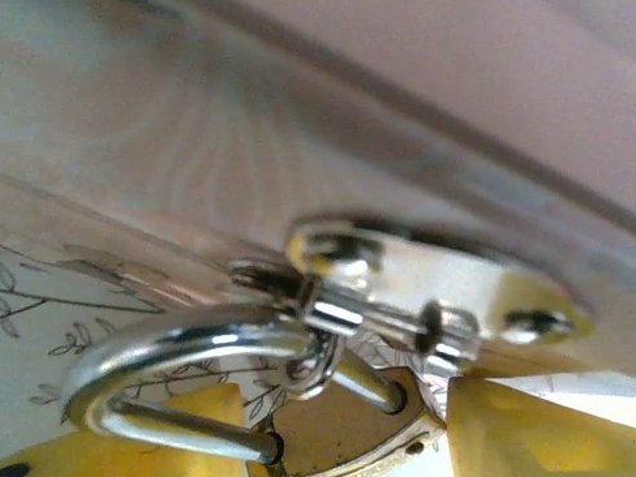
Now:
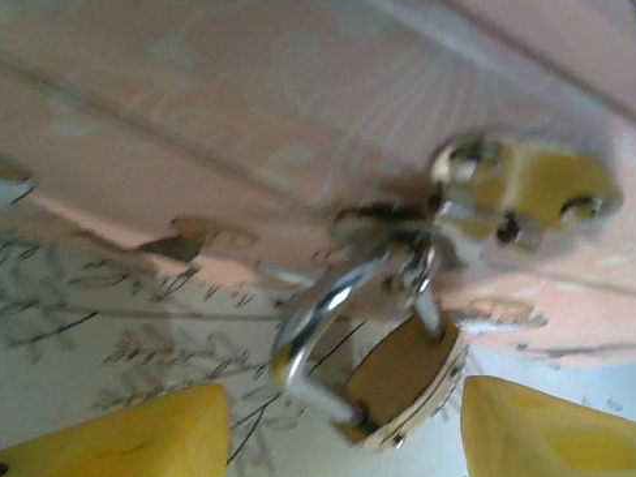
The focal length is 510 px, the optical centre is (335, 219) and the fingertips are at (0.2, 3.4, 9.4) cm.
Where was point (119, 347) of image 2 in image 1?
[68, 338]
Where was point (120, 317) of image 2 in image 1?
[72, 305]
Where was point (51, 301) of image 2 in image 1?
[0, 283]
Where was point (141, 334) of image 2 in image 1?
[93, 325]
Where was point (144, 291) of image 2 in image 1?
[99, 283]
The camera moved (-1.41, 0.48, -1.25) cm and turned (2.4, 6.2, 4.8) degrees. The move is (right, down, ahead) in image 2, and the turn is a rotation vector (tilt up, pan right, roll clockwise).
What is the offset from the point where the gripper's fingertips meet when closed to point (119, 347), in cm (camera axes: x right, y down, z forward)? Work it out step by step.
Match in image 1: (68, 338)
Lens distortion: small
With the camera's turn undone = (68, 338) rotated by (-2.4, -6.2, -4.8) degrees = (2, 396)
Disparity in x = 2 - 119 = -117 px
Pixels from centre = 2 - 335 = -333 px
Depth = (focal length · move right - pixels from centre · move ahead) / disparity = (510 · (-1.41) - (-333) · (-1.25)) / (-117) = (-719.1 - 416.25) / (-117) = -1135.35 / (-117) = 9.7 cm
Right of the camera = (x - centre x) · depth / focal length = (119 - 335) · 9.7 / 510 = -4.1 cm
Down from the camera = (y - centre y) · depth / focal length = (347 - 219) · 9.7 / 510 = 2.4 cm
Offset = (right, down, depth) - fingertips = (-4.1, 2.4, 9.7) - (0.2, 3.4, 9.4) = (-4.3, -1.0, 0.3) cm
Between the fingers? maybe
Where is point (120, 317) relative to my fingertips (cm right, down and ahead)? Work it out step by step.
Match in image 1: (72, 305)
Lens distortion: small
With the camera's turn undone = (72, 305) rotated by (-2.4, -6.2, -4.8) degrees = (5, 359)
Disparity in x = 5 - 120 = -115 px
Pixels from centre = 5 - 335 = -330 px
Depth = (focal length · move right - pixels from centre · move ahead) / disparity = (510 · (-1.41) - (-330) · (-1.25)) / (-115) = (-719.1 - 412.5) / (-115) = -1131.6 / (-115) = 9.8 cm
Right of the camera = (x - centre x) · depth / focal length = (120 - 335) · 9.8 / 510 = -4.1 cm
Down from the camera = (y - centre y) · depth / focal length = (317 - 219) · 9.8 / 510 = 1.9 cm
Offset = (right, down, depth) - fingertips = (-4.1, 1.9, 9.8) - (0.2, 3.4, 9.4) = (-4.3, -1.5, 0.4) cm
Between the fingers? maybe
